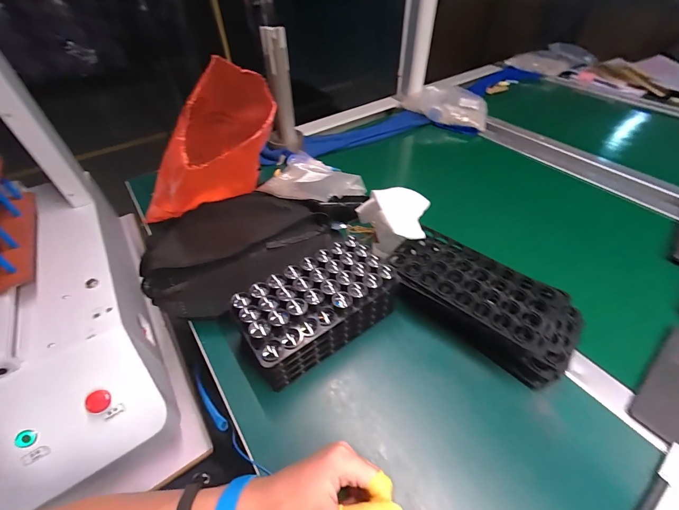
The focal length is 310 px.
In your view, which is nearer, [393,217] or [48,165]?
[393,217]

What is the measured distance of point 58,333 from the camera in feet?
1.478

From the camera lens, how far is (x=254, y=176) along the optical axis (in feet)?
2.205

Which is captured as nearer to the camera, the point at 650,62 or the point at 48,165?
the point at 48,165

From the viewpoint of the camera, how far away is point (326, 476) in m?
0.260

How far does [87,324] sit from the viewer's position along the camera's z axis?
463 mm

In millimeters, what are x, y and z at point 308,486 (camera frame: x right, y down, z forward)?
(-26, 192, 258)

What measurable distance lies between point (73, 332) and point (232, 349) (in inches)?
9.82

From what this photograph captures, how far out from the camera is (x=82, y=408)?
1.421 feet

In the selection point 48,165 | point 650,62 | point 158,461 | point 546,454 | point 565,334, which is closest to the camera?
point 546,454

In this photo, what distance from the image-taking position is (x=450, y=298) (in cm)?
37.8

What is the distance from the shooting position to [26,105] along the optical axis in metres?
0.554

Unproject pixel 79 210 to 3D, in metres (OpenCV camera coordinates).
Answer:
(-0.557, -0.095, 0.668)

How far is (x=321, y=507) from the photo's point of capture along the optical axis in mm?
247

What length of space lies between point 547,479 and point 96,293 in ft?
2.155

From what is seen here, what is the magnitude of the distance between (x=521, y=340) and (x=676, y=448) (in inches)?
7.01

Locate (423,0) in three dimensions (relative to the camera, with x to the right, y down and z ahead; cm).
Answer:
(21.7, -66.0, 80.8)

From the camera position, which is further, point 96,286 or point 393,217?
point 96,286

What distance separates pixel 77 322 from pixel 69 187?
340 millimetres

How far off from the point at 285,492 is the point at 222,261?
1.070 ft

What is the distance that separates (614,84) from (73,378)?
1527 millimetres

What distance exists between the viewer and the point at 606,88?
0.989m

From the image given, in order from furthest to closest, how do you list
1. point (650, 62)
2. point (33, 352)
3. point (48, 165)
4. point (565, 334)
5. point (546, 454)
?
point (650, 62) → point (48, 165) → point (33, 352) → point (565, 334) → point (546, 454)
